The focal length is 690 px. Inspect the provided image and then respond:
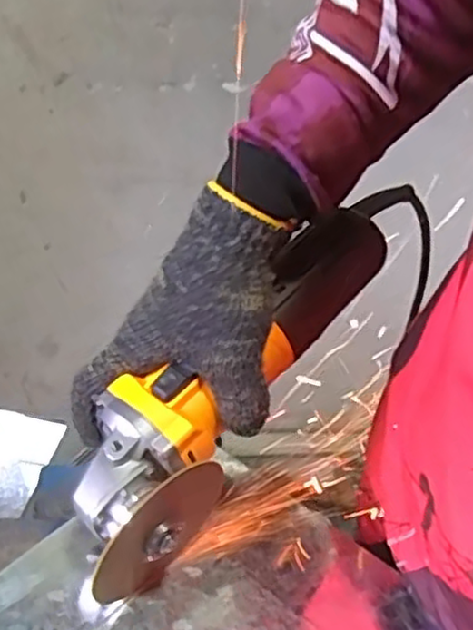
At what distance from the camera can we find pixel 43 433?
767 millimetres

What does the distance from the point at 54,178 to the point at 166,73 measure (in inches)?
10.58

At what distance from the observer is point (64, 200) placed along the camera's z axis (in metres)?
1.30

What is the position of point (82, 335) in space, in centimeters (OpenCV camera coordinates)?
(-33.9, 4.5, 148.7)

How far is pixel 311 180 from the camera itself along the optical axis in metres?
0.40

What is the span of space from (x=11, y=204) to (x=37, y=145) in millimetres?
128

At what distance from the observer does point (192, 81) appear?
1193 millimetres

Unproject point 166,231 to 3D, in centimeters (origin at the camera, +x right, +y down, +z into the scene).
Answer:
(-14.0, -15.3, 135.7)

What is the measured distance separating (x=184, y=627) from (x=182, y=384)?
0.485 ft

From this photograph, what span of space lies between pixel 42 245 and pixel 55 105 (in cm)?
28.3

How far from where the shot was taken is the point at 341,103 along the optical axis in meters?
0.40

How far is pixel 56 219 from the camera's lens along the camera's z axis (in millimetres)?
1327

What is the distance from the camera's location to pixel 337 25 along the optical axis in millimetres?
407

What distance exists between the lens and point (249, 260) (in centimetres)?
39.6

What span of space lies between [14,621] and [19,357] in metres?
1.17

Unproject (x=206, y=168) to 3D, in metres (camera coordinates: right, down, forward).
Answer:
(-0.062, -0.250, 1.291)

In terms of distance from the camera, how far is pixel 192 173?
51.06 inches
